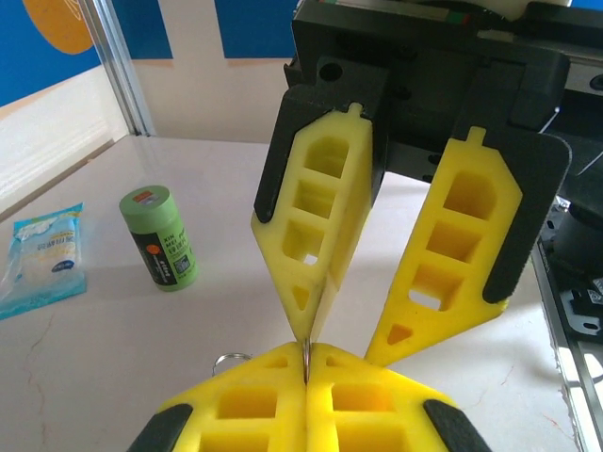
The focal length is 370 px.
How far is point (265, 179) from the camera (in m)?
0.102
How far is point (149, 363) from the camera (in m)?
0.335
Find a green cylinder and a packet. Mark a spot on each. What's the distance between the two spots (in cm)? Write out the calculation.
Green cylinder: pixel (160, 237), depth: about 35.9 cm
Packet: pixel (42, 256), depth: about 44.7 cm
Gap in the image plane: about 18.0 cm
Depth gap = 44.7 - 35.9 = 8.8 cm
Total distance = sqrt(gap in the image plane^2 + depth gap^2) = sqrt(18.0^2 + 8.8^2) = 20.0 cm
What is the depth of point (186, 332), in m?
0.359
